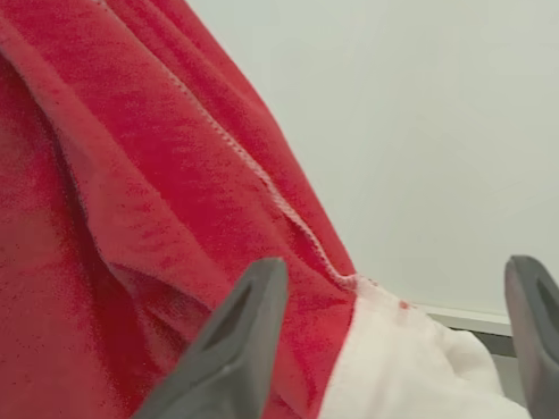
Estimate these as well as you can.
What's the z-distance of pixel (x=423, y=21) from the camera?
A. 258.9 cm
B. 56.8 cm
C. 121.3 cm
B

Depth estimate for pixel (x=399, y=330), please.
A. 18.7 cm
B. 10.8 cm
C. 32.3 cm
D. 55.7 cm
A

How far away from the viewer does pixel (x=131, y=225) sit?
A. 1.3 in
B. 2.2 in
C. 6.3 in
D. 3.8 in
C

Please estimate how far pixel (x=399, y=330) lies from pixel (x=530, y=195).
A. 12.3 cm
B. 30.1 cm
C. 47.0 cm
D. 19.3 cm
C

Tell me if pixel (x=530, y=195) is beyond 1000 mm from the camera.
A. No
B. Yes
A

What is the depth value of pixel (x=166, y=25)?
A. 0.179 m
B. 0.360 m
A

